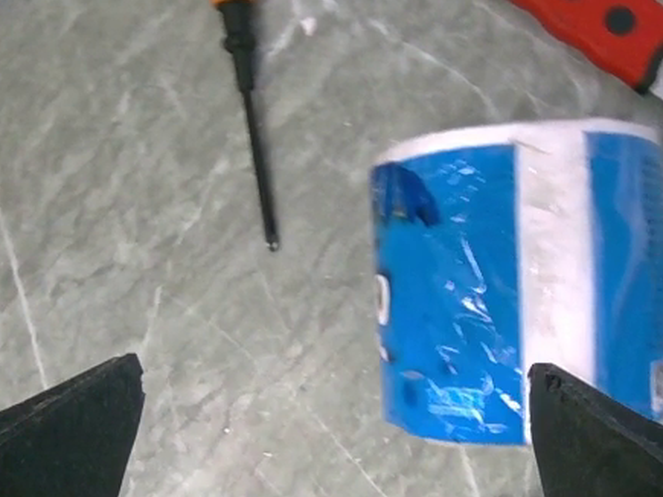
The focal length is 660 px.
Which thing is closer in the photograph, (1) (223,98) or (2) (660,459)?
(2) (660,459)

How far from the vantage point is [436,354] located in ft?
0.699

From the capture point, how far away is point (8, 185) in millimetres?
381

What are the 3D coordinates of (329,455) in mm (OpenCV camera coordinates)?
(-1, 104, 329)

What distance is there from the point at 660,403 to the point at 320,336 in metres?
0.167

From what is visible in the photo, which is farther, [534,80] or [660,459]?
[534,80]

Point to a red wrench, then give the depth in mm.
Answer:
[589, 11], 291 mm

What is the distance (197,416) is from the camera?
0.348m

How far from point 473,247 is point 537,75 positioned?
0.140 meters

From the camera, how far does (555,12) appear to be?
0.295 m

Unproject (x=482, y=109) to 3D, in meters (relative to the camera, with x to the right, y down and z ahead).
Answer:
(0.072, -0.066, 0.316)

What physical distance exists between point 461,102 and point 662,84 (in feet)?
0.289

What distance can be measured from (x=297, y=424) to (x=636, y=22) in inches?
9.60

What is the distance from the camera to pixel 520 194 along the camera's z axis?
0.203m

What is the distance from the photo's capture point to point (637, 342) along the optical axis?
20.4 cm

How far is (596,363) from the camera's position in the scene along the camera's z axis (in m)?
0.199

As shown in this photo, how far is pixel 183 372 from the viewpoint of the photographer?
13.79 inches

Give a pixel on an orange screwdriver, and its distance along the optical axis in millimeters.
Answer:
(238,19), 332 millimeters

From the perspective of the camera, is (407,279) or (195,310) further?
(195,310)
